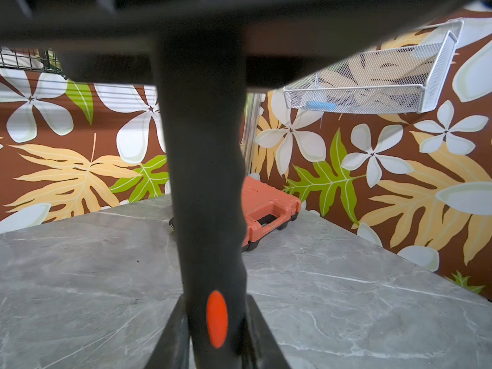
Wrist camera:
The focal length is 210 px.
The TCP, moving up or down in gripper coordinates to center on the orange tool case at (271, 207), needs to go 7.0in down.
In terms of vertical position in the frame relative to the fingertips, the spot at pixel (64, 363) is further down.
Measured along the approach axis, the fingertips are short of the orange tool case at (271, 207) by 14.4in.
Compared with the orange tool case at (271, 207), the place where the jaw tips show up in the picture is lower.
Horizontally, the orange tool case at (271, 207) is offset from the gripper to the right.
